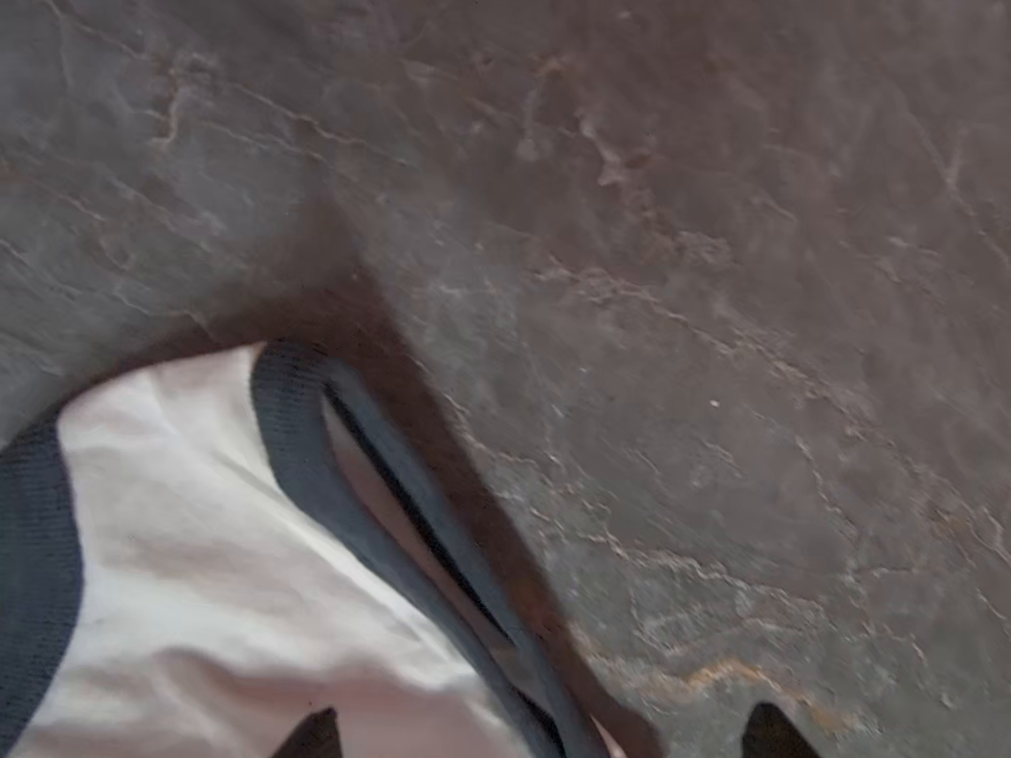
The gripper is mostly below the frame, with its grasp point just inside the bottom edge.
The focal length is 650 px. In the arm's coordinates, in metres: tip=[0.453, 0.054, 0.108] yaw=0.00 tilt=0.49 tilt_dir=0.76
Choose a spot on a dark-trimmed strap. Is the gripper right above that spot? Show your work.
Dark-trimmed strap: pixel (287, 402)
Where the gripper would land: (414, 528)
Offset right in the picture ~ -0.031 m
Offset up in the picture ~ 0.036 m
Picture right, in the arm's axes = (cos(yaw), sin(yaw)) = (cos(0.00), sin(0.00)) = (1.000, 0.000)
Picture up, in the arm's axes = (-sin(yaw), cos(yaw)) = (0.000, 1.000)
Move = offset right * picture right + offset up * picture up = -0.031 * (1.000, 0.000) + 0.036 * (0.000, 1.000) = (-0.031, 0.036) m
Goal = tip + move = (0.453, 0.054) + (-0.031, 0.036) = (0.422, 0.090) m
Distance to move = sqrt((-0.031)**2 + 0.036**2) = 0.048 m
Lined up (within 0.02 m)? 0.048 >= 0.02, so no
